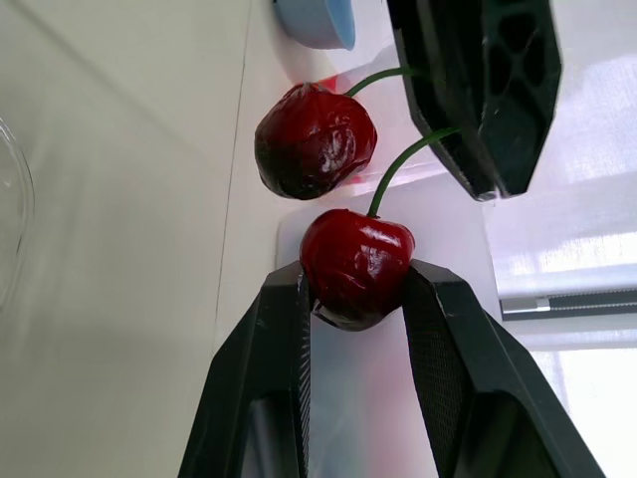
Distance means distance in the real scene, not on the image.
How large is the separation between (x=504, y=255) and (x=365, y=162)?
0.757 metres

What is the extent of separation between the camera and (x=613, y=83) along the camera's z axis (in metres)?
0.699

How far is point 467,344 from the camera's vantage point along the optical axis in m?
0.063

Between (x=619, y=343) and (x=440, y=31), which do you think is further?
(x=619, y=343)

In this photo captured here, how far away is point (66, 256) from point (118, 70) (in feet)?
0.466

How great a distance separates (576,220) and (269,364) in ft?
2.758

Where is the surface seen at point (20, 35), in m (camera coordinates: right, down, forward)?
(-0.166, -0.114, 0.215)

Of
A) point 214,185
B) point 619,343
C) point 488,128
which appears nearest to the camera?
point 488,128

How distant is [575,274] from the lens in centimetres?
72.5

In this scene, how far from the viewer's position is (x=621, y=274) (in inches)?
27.50

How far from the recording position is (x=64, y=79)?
0.772 ft

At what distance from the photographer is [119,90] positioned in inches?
10.76

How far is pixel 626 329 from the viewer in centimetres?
67.9

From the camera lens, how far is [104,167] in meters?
0.251

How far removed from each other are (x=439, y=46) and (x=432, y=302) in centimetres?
5.7

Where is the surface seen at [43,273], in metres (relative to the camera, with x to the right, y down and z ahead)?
(-0.147, 0.018, 0.205)
